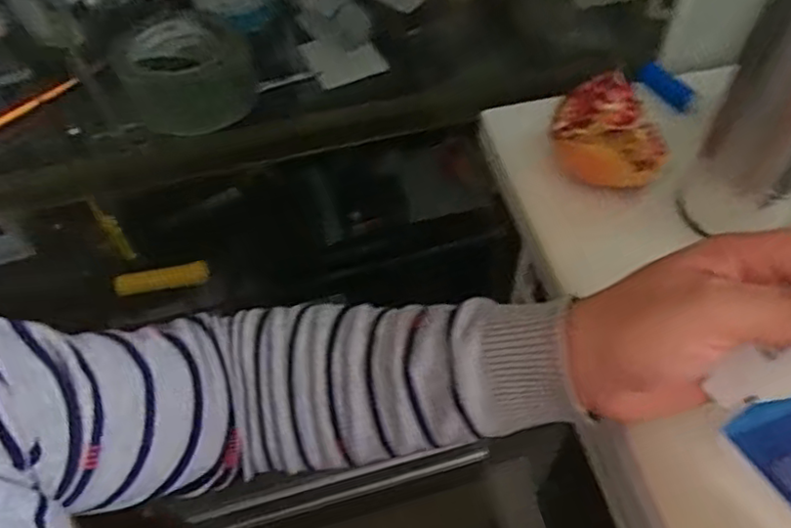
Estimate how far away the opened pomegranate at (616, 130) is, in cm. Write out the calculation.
Endpoints: (578, 85), (641, 188)
Real size ≈ 7.2 cm
Apparent size = √((641 - 578)² + (188 - 85)²) = 121 px
Focal length ≈ 640 px
Distance = focal length · real size / apparent size = 640 · 7.2 / 121 = 38.1 cm
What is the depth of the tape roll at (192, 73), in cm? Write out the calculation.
Endpoints: (113, 71), (256, 71)
Real size ≈ 11.6 cm
Apparent size = 256 - 113 = 143 px
Distance = focal length · real size / apparent size = 640 · 11.6 / 143 = 51.9 cm
